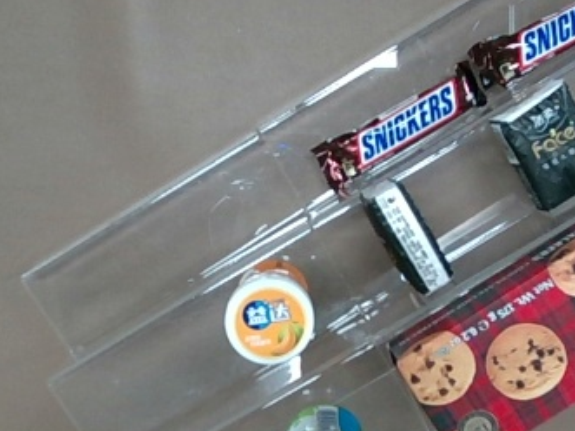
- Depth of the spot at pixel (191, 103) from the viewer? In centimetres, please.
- Roughly 56.8 cm
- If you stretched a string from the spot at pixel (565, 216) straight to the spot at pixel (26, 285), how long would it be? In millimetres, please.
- Roughly 434 mm
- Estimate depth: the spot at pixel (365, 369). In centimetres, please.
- Roughly 45.6 cm
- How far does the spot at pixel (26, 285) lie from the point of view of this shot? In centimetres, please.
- Roughly 57.9 cm
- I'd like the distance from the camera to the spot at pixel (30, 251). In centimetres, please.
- Roughly 57.8 cm
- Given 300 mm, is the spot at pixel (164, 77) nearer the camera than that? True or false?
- False
